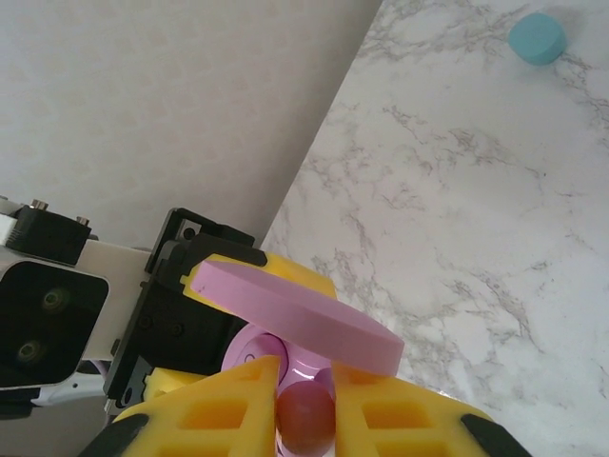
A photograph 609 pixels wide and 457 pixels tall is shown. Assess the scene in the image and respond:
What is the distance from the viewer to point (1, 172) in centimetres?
55.1

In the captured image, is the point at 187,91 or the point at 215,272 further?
the point at 187,91

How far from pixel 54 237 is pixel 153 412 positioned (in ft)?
0.327

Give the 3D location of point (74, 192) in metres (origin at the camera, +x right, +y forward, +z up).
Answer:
(-0.375, 0.608, 0.063)

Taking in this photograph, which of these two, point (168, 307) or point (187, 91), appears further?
point (187, 91)

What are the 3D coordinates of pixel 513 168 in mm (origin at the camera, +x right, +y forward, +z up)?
(222, 396, 67)

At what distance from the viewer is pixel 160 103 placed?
612 mm

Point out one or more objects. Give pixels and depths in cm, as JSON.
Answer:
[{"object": "teal case", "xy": [538, 39], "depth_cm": 38.5}]

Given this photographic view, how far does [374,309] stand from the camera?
1.616 feet

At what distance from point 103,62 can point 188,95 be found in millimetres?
132

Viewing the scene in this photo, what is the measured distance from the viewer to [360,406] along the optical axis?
0.067m

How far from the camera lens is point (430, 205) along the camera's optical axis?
0.467 metres

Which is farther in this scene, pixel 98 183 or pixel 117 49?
pixel 98 183

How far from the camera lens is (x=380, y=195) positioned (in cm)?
53.9

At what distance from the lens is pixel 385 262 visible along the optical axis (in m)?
0.499

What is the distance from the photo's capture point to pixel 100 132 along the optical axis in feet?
1.930

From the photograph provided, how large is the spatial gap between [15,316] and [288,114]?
0.668 m

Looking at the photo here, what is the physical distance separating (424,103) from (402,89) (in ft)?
0.196
